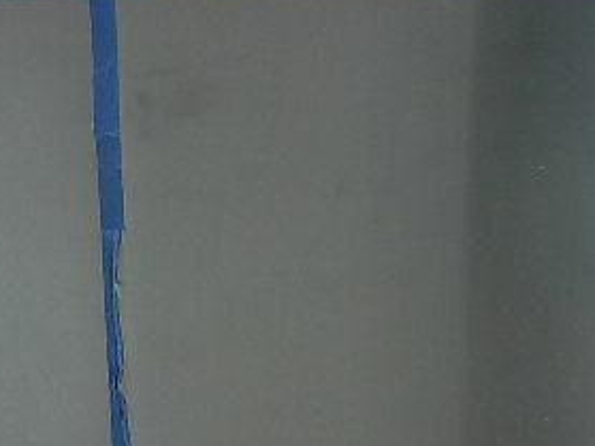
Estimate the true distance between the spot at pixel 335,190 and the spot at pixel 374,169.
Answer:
0.8 inches
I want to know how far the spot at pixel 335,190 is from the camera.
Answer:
17.0 inches
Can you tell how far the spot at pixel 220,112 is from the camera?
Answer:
16.4 inches
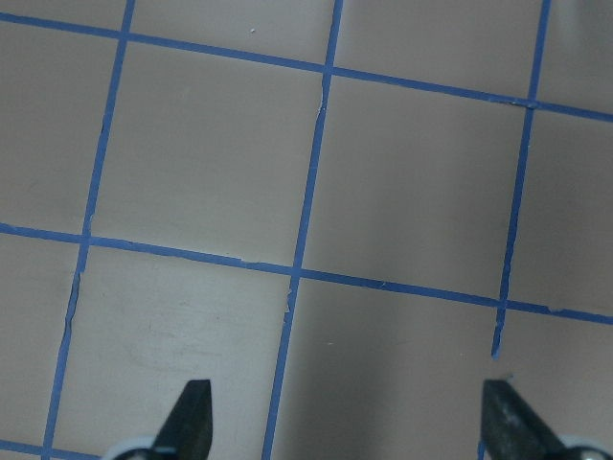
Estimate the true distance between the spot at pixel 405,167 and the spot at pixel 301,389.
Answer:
11.1 inches
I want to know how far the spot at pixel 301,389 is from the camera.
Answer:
19.8 inches
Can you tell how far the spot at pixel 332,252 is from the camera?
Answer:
20.2 inches
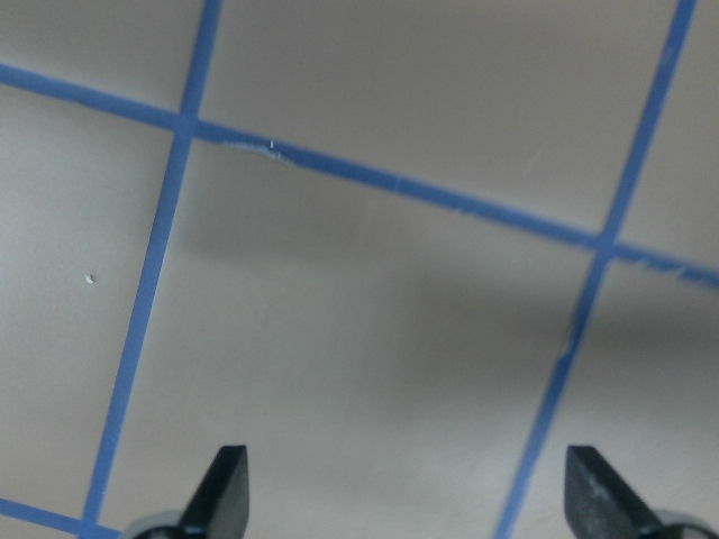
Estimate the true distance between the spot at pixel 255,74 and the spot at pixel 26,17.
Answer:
5.5 inches
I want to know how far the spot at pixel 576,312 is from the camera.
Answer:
13.9 inches
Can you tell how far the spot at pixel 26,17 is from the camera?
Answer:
12.4 inches
